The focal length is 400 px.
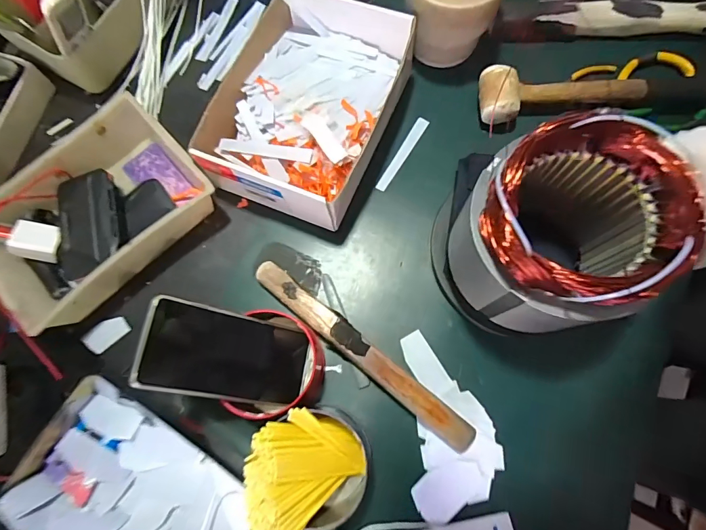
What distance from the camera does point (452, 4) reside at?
0.433 m

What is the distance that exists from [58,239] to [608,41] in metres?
0.723

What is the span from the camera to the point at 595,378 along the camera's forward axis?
41.6 cm

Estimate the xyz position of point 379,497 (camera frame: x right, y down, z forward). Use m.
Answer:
(0.025, 0.233, 0.399)

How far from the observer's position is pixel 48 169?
459mm

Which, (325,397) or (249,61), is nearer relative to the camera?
(325,397)

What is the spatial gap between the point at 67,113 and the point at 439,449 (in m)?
0.637

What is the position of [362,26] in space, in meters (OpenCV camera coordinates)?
(0.011, -0.282, 0.487)

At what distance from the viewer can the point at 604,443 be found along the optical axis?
1.293 feet

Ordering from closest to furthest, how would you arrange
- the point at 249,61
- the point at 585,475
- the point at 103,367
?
the point at 585,475 → the point at 103,367 → the point at 249,61

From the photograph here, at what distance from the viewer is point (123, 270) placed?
452 mm

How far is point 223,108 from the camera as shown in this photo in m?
0.479

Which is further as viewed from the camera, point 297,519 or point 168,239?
point 168,239

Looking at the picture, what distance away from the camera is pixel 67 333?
46.0 cm

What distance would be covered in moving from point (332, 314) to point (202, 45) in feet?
1.403

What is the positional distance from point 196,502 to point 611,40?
0.722 metres

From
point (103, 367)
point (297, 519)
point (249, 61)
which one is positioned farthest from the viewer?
point (249, 61)

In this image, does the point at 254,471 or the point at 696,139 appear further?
the point at 696,139

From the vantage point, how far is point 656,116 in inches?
19.76

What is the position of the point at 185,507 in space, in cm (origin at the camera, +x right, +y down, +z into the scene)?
(-16.3, 23.5, 37.8)

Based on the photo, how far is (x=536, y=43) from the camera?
54.1 cm

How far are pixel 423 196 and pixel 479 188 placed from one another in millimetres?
160

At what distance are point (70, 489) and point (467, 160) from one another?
54.5 centimetres
